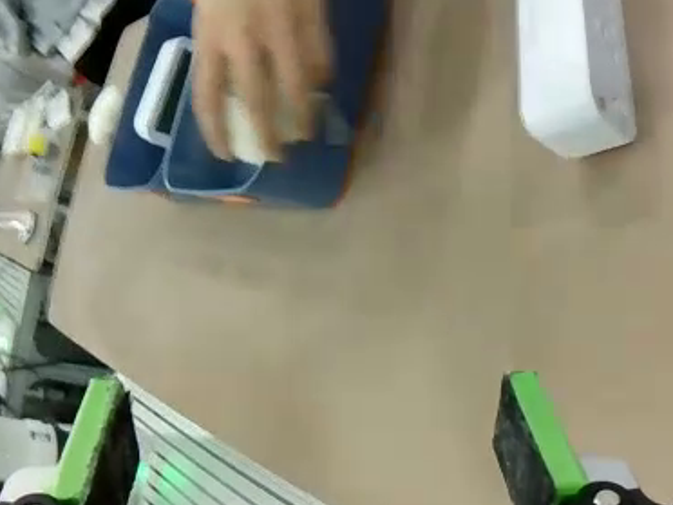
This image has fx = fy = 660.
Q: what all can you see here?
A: there's a tan tabletop, a dark blue container with a white-framed thing in it, a person's hand holding something pale, a white boxy object, two green and black gripper fingers, and some clutter in the background.
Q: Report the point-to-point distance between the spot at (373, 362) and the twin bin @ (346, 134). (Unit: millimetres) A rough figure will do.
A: 207 millimeters
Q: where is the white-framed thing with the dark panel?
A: it's in the dark blue container, next to the person's hand.
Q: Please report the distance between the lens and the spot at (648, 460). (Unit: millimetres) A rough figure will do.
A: 340 millimeters
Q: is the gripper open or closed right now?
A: it's open, with its two green and black fingers wide apart.
